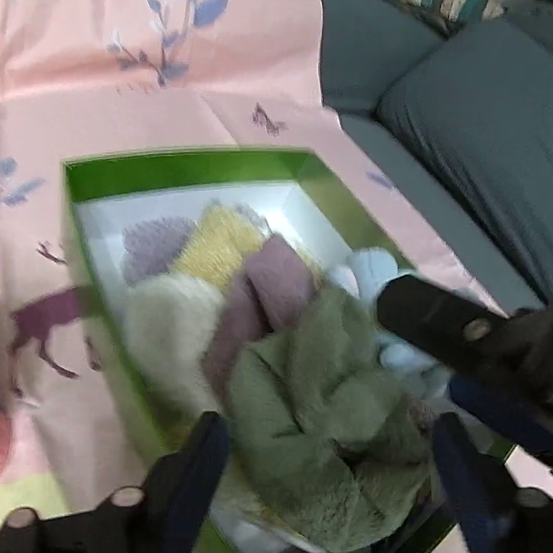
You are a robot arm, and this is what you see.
Centring the light-blue plush toy horizontally in the frame: does it need to travel right or left?
a: left b: right
a
Which way across the photo must the green box at (113, 193) be dragged so that it reaches the light-blue plush toy? Select right or left.
a: right b: left
a
Seen from the wrist camera, is moving the green towel at (331, 449) toward the green box at (113, 193) a move to the right or to the left?
a: right b: left
b
Hey, can you tell me if the green towel at (331, 449) is narrower than 10 cm?
a: Yes b: No
a
When the green box at (113, 193) is moved to the green towel at (331, 449), is the motion up or down in the image?
a: down b: up
a
As seen in the frame, should the light-blue plush toy be carried up or down to reach the green towel at (331, 449)?
a: up b: down
b
